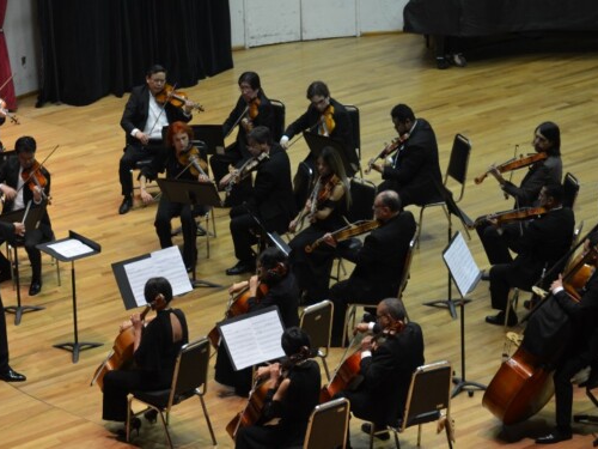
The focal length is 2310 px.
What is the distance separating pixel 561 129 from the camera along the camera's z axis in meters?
21.7

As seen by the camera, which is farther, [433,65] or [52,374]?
[433,65]

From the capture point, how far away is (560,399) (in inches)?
509

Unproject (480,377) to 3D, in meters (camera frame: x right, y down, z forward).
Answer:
(1.12, 0.94, 14.29)

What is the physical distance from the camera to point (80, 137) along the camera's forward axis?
22774mm

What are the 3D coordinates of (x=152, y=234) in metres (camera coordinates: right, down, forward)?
(-1.18, 0.08, 18.60)

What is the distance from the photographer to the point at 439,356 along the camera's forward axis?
1479 centimetres

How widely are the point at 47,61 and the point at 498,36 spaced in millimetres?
5251

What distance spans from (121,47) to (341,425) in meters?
13.7

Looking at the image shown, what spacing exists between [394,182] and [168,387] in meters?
4.84

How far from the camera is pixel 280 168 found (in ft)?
54.1

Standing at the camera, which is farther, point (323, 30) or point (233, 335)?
point (323, 30)

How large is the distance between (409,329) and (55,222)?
23.9ft

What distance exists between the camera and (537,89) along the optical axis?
2404 cm

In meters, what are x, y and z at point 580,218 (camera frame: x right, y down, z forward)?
(2.20, -0.05, 18.16)

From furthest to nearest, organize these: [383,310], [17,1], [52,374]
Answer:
1. [17,1]
2. [52,374]
3. [383,310]

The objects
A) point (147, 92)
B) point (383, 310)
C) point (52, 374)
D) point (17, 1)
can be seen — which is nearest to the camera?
point (383, 310)

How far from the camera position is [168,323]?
1275 cm

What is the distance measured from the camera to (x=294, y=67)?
26.6 meters

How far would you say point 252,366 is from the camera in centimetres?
1396

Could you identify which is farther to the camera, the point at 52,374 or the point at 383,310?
the point at 52,374

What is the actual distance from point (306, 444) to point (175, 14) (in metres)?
14.6

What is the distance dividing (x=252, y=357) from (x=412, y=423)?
3.02 feet
